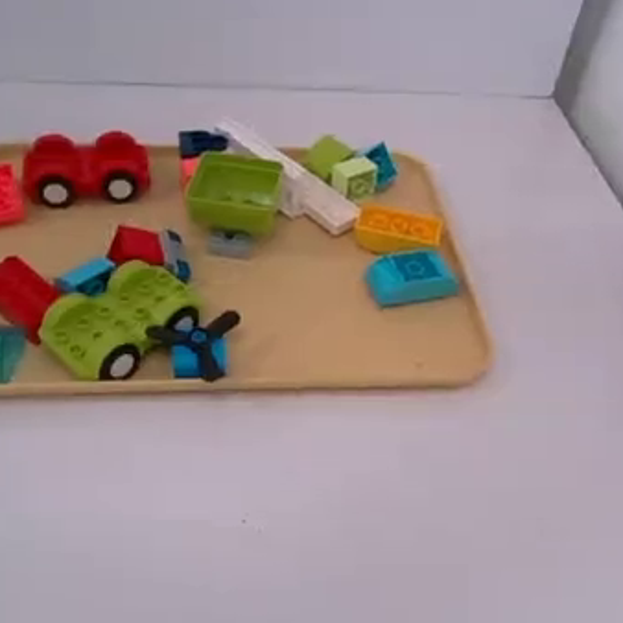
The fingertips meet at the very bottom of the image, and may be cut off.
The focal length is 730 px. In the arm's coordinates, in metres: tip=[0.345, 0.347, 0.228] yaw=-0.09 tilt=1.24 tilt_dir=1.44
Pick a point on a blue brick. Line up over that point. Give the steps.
Blue brick: pixel (411, 277)
Spot straight below the gripper: below the picture
Gap right in the picture ≈ 0.080 m
Gap up in the picture ≈ 0.360 m
Picture right, in the arm's axes = (cos(yaw), sin(yaw)) = (cos(-0.09), sin(-0.09)) = (0.996, -0.090)
Picture up, in the arm's axes = (-sin(yaw), cos(yaw)) = (0.090, 0.996)
Move = gap right · picture right + gap up · picture up = 0.080 · (0.996, -0.090) + 0.360 · (0.090, 0.996) = (0.112, 0.351) m
New position = tip + move = (0.345, 0.347) + (0.112, 0.351) = (0.457, 0.698) m
Distance to move = √(0.112² + 0.351²) = 0.368 m
Already lined up (within 0.02 m)? 0.368 ≥ 0.02, so no
